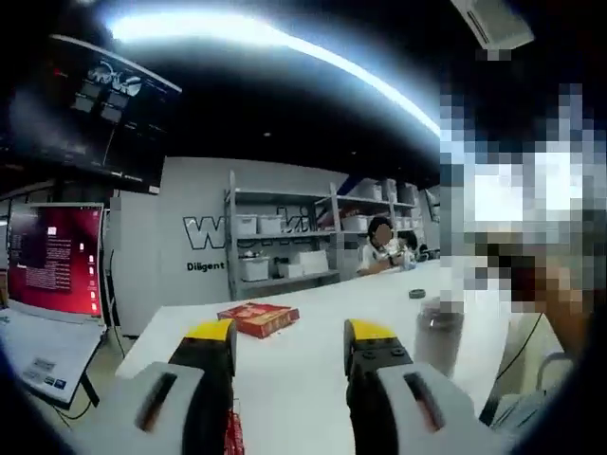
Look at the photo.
How far away does the surface at (330,112) sit from the point where this was shot?
(A) 4.58m
(B) 2.25m
(B) 2.25m
What's the distance from my viewpoint to the surface at (409,182)?
(A) 4.54m
(B) 8.81m
(A) 4.54m
Depth comparison between the surface at (438,151) and the surface at (171,275): which is farther?
(A) the surface at (171,275)
(B) the surface at (438,151)
(B) the surface at (438,151)
Is the surface at (318,200) or the surface at (154,247) the nearer one?
(A) the surface at (318,200)
(B) the surface at (154,247)
(B) the surface at (154,247)
Depth of the surface at (216,76) from the viewer?
(A) 0.96m
(B) 1.46m
(B) 1.46m
Estimate the true distance between the surface at (154,247) and the surface at (409,182).
(A) 8.75m
(B) 5.54m
(C) 3.51m
(B) 5.54m
